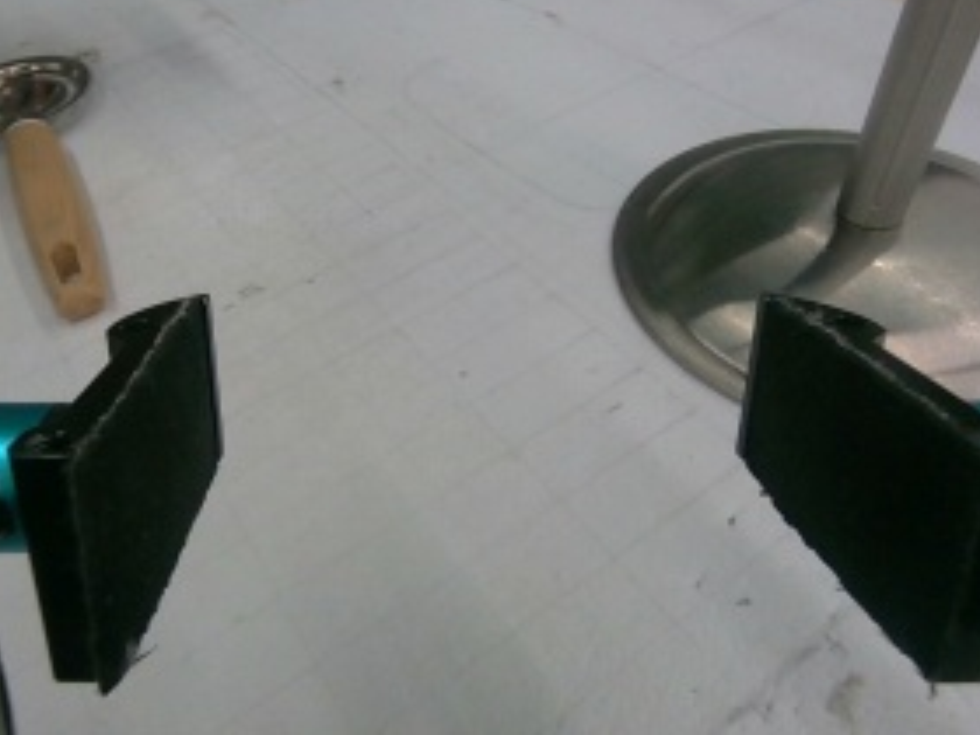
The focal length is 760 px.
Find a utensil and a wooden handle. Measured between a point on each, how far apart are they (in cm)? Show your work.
Utensil: pixel (1, 103), depth ~ 37.6 cm
Wooden handle: pixel (61, 229), depth ~ 27.5 cm
Offset across the image ~ 10.6 cm
Depth offset = 37.6 - 27.5 = 10.1 cm
Straight-line distance = sqrt(offset across the image**2 + depth offset**2) = sqrt(10.6**2 + 10.1**2) = 14.6 cm
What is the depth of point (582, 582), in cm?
17.6
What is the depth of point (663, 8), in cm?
38.2
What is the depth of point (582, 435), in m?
0.21
